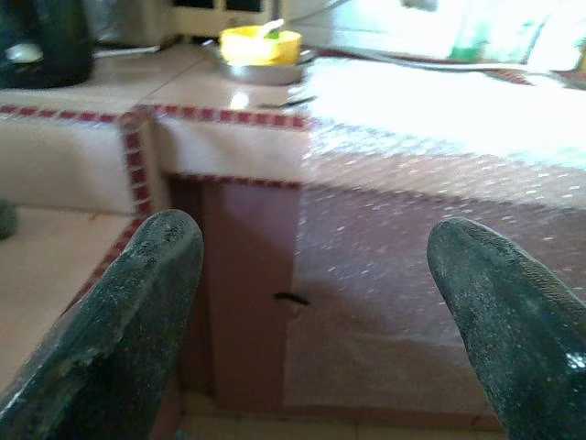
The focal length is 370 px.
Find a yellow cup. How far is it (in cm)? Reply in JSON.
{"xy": [241, 46], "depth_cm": 48.6}
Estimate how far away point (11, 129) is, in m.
0.38
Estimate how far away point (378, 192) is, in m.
0.43
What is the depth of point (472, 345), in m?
0.08
